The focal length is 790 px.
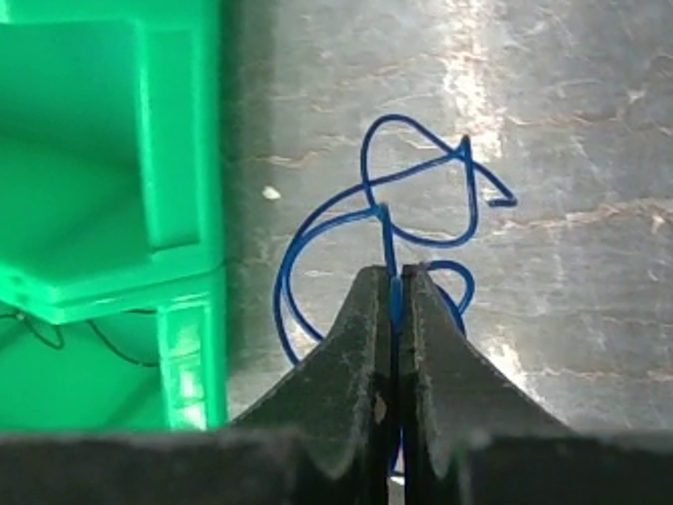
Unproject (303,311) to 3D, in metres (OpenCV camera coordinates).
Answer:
(-0.014, 0.026, 0.364)

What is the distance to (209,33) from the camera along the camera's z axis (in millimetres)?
270

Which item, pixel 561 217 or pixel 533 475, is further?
pixel 561 217

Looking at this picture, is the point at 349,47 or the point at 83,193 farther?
the point at 83,193

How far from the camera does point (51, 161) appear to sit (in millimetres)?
371

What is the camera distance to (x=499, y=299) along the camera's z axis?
1.011 feet

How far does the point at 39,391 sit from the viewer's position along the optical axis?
419 millimetres

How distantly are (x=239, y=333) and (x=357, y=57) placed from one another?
16.6cm

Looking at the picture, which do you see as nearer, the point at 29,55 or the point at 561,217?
the point at 561,217

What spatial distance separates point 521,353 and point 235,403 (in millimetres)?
171

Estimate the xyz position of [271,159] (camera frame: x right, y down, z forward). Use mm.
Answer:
(-26, -39, 326)

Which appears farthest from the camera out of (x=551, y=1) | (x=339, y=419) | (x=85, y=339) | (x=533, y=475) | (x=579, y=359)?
(x=85, y=339)

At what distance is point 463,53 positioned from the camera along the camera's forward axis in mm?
261

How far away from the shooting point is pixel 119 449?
0.116ft

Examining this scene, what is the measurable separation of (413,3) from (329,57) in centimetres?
4.1

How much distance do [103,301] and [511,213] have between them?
161mm

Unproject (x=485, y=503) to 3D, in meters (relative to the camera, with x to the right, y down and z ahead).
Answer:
(0.006, 0.011, 0.034)

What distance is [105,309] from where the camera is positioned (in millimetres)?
317

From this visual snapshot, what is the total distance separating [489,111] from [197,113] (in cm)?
10.5

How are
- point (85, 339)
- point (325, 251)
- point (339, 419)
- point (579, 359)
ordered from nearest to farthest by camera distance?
point (339, 419) < point (579, 359) < point (325, 251) < point (85, 339)

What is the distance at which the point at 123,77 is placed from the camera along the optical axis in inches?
13.31

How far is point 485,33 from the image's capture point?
0.833 ft

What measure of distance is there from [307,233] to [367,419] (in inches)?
10.06
